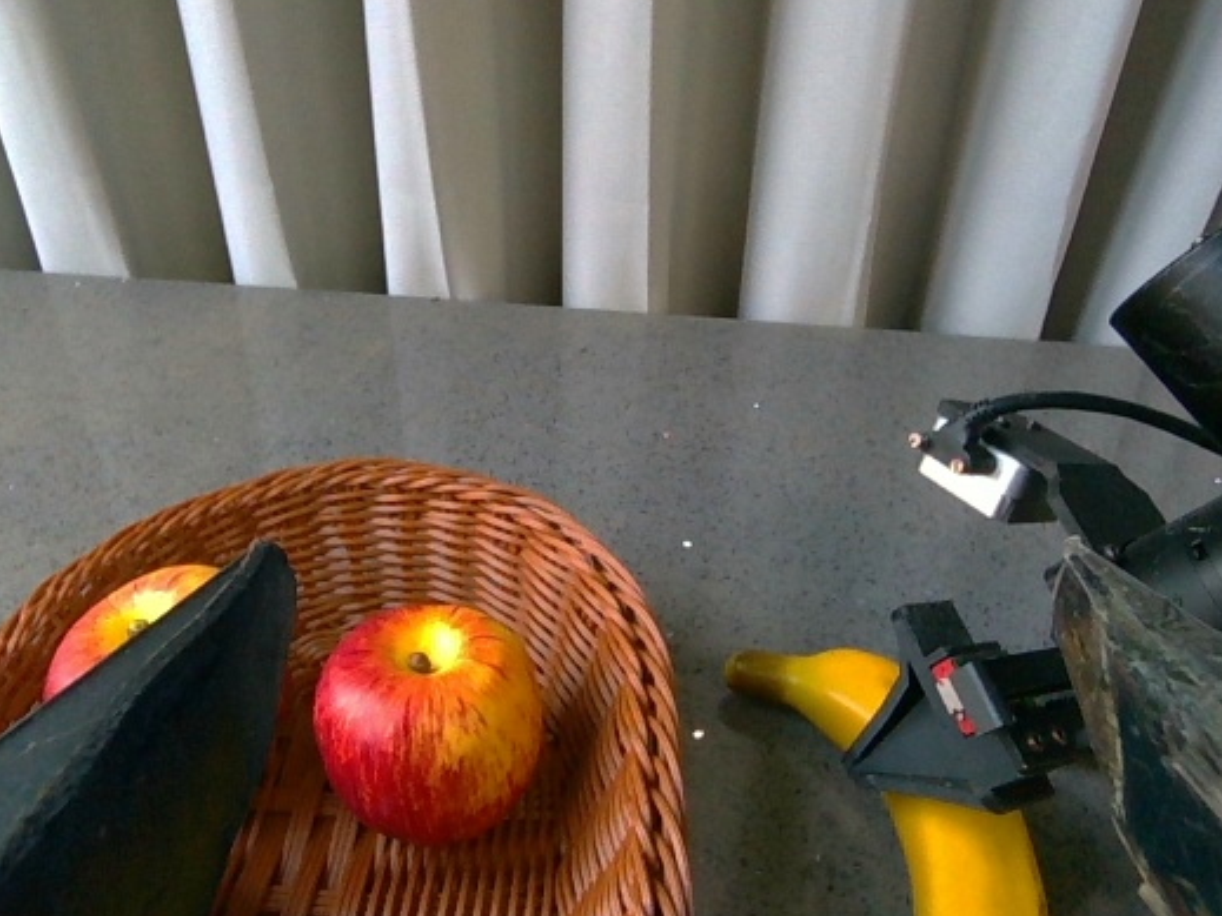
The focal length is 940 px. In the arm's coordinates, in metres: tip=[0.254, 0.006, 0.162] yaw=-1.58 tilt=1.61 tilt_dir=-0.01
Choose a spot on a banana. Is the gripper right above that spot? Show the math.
Banana: at (971, 865)
Where the gripper would land: below the picture
Gap right in the picture: about 0.119 m
Gap up in the picture: about 0.106 m
Picture right, in the arm's axes = (cos(yaw), sin(yaw)) = (cos(-1.58), sin(-1.58)) = (-0.009, -1.000)
Picture up, in the arm's axes = (-sin(yaw), cos(yaw)) = (1.000, -0.009)
Move = gap right * picture right + gap up * picture up = 0.119 * (-0.009, -1.000) + 0.106 * (1.000, -0.009) = (0.105, -0.120) m
New position = tip + move = (0.254, 0.006) + (0.105, -0.120) = (0.359, -0.114) m
Distance to move = sqrt(0.105^2 + (-0.120)^2) = 0.159 m
Lined up (within 0.02 m)? 0.159 >= 0.02, so no
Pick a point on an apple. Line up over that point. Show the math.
Apple: at (427, 693)
Where the gripper would land: below the picture
Gap right in the picture: about -0.051 m
Gap up in the picture: about 0.128 m
Picture right, in the arm's axes = (cos(yaw), sin(yaw)) = (cos(-1.58), sin(-1.58)) = (-0.009, -1.000)
Picture up, in the arm's axes = (-sin(yaw), cos(yaw)) = (1.000, -0.009)
Move = gap right * picture right + gap up * picture up = -0.051 * (-0.009, -1.000) + 0.128 * (1.000, -0.009) = (0.128, 0.050) m
New position = tip + move = (0.254, 0.006) + (0.128, 0.050) = (0.382, 0.056) m
Distance to move = sqrt(0.128^2 + 0.050^2) = 0.137 m
Lined up before moving (within 0.02 m)? 0.137 >= 0.02, so no
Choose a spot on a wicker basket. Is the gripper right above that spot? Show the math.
Wicker basket: at (375, 530)
Where the gripper would land: below the picture
Gap right in the picture: about -0.092 m
Gap up in the picture: about 0.248 m
Picture right, in the arm's axes = (cos(yaw), sin(yaw)) = (cos(-1.58), sin(-1.58)) = (-0.009, -1.000)
Picture up, in the arm's axes = (-sin(yaw), cos(yaw)) = (1.000, -0.009)
Move = gap right * picture right + gap up * picture up = -0.092 * (-0.009, -1.000) + 0.248 * (1.000, -0.009) = (0.249, 0.090) m
New position = tip + move = (0.254, 0.006) + (0.249, 0.090) = (0.503, 0.096) m
Distance to move = sqrt(0.249^2 + 0.090^2) = 0.265 m
Lined up (within 0.02 m)? 0.265 >= 0.02, so no
